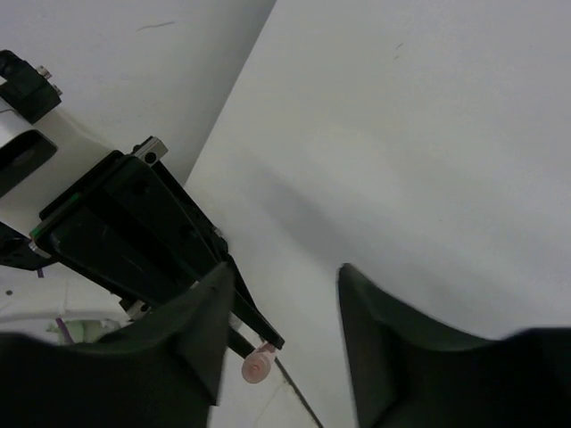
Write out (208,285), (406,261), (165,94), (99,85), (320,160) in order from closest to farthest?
(208,285) → (406,261) → (320,160) → (99,85) → (165,94)

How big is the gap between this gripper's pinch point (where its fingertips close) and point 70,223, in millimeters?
100

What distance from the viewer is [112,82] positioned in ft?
2.299

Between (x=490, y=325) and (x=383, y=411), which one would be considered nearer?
(x=383, y=411)

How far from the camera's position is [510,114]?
1.245ft

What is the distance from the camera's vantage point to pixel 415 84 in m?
0.465

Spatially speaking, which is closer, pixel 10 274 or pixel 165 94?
pixel 10 274

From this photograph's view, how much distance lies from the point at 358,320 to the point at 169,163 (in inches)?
33.00

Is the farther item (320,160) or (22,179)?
(320,160)

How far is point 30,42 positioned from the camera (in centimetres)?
59.9

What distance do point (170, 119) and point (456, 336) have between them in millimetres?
836

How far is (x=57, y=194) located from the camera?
168mm

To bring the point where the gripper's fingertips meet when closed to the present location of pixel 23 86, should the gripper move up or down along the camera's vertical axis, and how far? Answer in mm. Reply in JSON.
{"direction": "up", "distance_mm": 69}

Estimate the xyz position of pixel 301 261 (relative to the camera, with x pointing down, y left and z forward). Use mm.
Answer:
(67, -14, 544)

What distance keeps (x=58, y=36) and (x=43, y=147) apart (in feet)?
2.074

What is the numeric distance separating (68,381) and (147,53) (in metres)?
0.800

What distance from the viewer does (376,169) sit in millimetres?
481

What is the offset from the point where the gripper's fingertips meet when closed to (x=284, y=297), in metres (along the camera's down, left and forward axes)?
(0.103, 0.010, 0.405)

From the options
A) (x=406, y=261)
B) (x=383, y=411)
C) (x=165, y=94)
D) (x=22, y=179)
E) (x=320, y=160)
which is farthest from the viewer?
(x=165, y=94)

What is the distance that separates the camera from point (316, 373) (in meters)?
0.488

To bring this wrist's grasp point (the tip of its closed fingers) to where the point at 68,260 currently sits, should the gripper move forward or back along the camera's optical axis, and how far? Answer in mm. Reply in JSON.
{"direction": "forward", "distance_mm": 26}

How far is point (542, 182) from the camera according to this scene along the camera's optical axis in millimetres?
349

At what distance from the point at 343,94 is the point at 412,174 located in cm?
18.7

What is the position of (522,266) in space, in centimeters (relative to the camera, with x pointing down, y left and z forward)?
(4.8, -23.1, 34.8)

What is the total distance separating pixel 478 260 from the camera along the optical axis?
1.231 feet

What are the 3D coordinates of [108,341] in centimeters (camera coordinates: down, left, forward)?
(2.5, 3.7, 7.0)

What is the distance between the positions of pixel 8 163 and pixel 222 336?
0.116 m
